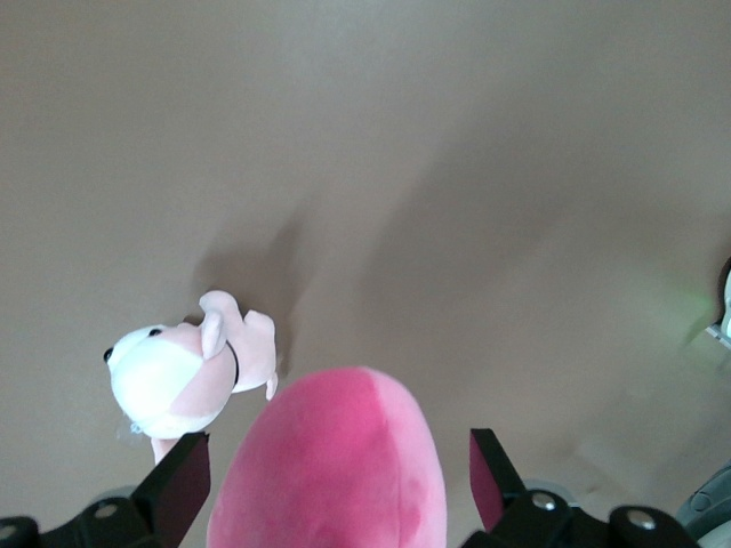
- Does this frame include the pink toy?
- Yep
